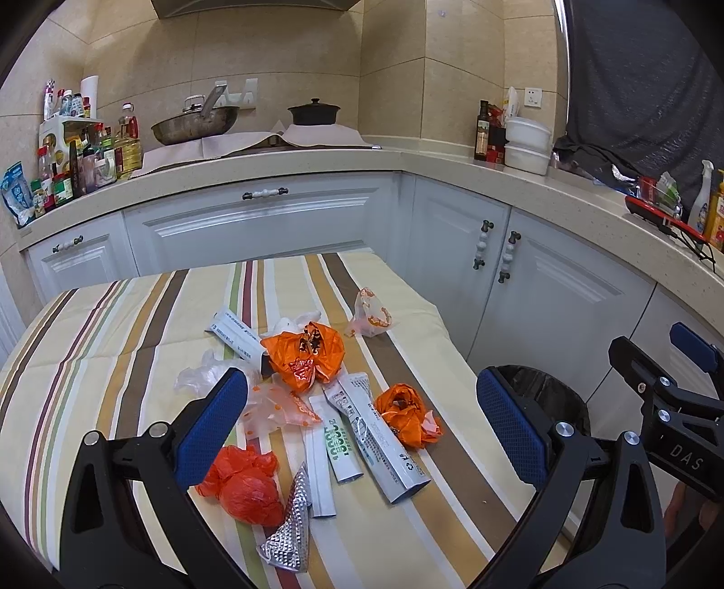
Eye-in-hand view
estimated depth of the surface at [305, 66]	36 inches
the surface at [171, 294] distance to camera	15 inches
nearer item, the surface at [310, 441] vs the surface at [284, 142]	The surface at [310, 441]
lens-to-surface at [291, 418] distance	7 inches
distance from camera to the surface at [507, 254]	20 inches
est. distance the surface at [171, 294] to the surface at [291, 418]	13 inches
